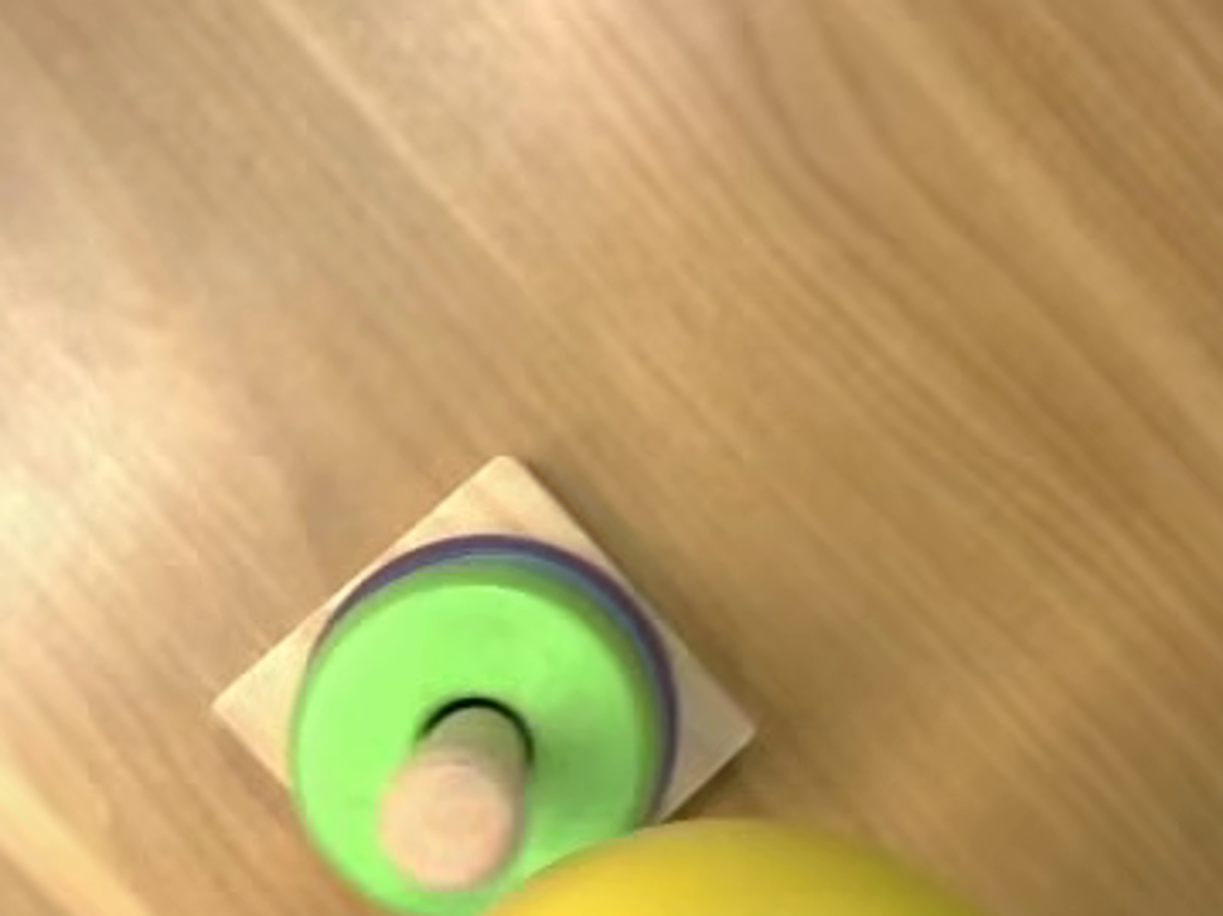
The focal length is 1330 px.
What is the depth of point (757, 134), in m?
0.315
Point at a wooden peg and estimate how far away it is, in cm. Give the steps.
Location: (461, 798)
Edges: (406, 759), (520, 839)
Size in the image = √((520 − 406)² + (839 − 759)²) = 139 px
Real size ≈ 1.6 cm
Depth = focal length × real size / size in the image = 1330 × 1.6 / 139 = 15.3 cm
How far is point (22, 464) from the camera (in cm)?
29.0
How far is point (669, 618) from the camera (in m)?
0.313
